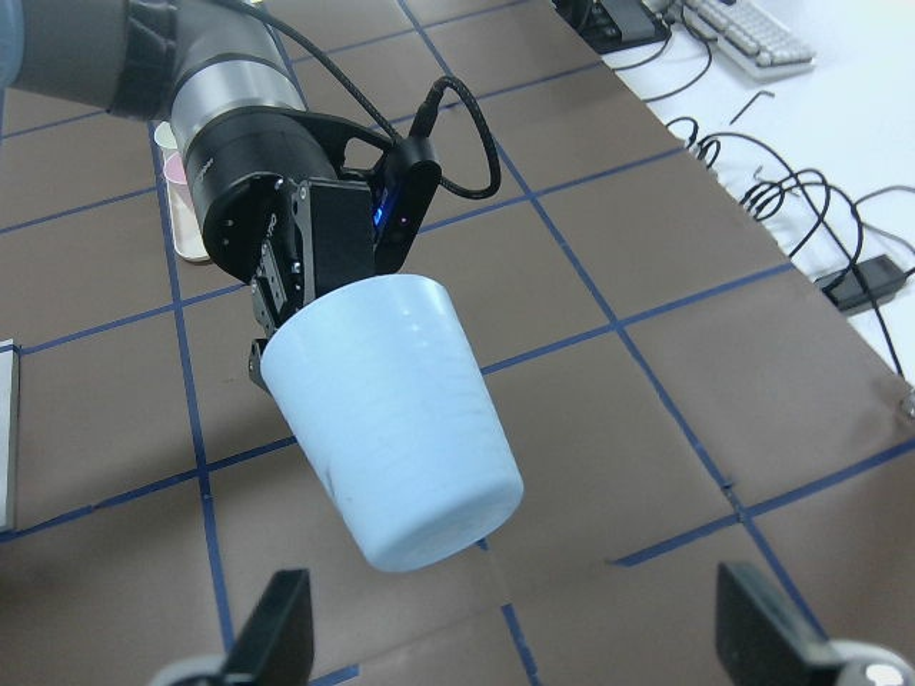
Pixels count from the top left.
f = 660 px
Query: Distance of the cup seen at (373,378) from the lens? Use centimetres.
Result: Roughly 21.3cm.
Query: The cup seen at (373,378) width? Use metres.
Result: Roughly 0.064m.
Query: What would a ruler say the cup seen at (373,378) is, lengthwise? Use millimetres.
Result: Roughly 98mm.
